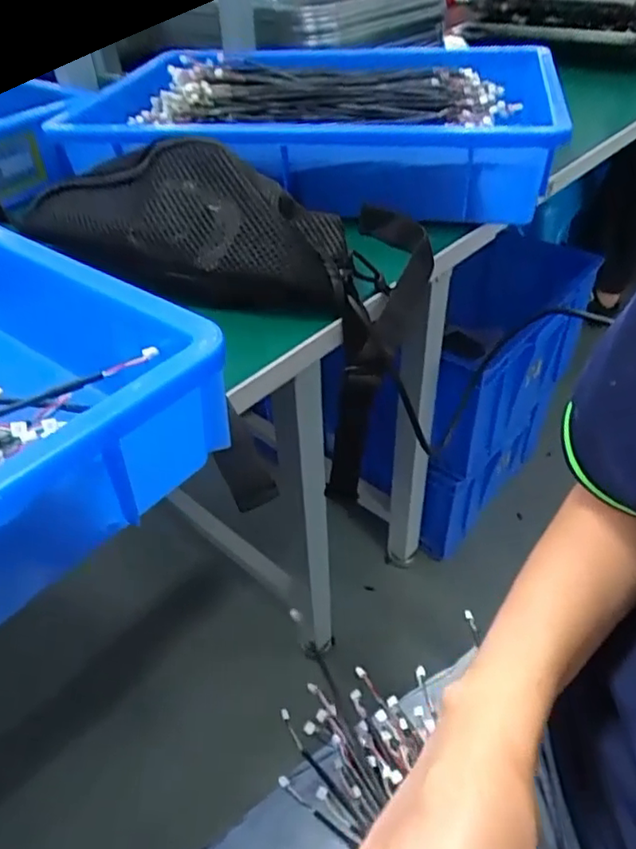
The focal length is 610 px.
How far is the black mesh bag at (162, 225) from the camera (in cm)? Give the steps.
Endpoints: (35, 200), (339, 314)
Real size ≈ 23.5 cm
Size in the image = √((339 − 35)² + (314 − 200)²) = 325 px
Distance from the camera = focal length × real size / size in the image = 610 × 23.5 / 325 = 44.1 cm
